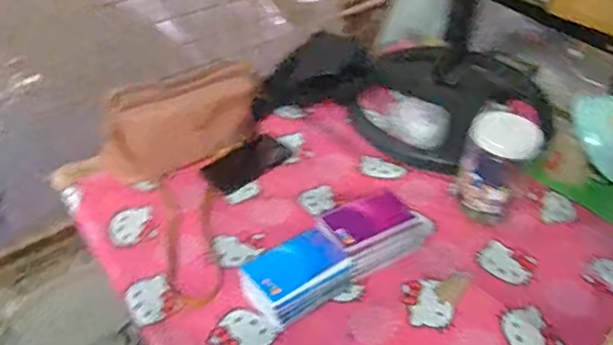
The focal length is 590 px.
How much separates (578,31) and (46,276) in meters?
1.150

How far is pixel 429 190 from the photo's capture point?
3.291ft

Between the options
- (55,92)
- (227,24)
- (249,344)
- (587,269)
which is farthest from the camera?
(227,24)

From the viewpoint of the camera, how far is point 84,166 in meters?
1.001

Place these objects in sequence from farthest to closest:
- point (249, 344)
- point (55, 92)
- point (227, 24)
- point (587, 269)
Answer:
1. point (227, 24)
2. point (55, 92)
3. point (587, 269)
4. point (249, 344)

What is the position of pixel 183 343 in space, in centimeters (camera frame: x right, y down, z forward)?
(-16.0, 22.2, 77.1)

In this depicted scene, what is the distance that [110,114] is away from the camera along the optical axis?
0.900m

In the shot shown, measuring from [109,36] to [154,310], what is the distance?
1.590 ft

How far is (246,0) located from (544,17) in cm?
61.8

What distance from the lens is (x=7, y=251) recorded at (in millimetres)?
1044

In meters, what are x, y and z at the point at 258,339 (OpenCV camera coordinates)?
(-0.063, 0.218, 0.776)

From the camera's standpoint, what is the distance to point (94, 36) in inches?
39.32

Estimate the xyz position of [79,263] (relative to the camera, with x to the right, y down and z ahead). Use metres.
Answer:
(-0.428, 0.171, 1.116)

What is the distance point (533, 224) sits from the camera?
93.9 centimetres

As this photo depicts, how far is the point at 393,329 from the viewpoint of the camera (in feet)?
2.611

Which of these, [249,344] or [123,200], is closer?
[249,344]

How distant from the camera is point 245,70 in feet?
3.334

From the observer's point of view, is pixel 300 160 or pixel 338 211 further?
pixel 300 160

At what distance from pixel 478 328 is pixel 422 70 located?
2.290 ft

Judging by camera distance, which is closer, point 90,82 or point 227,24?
point 90,82

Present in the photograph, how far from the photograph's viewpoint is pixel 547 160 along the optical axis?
41.03 inches

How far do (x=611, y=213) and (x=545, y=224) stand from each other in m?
0.113

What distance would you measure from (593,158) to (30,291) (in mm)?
1019
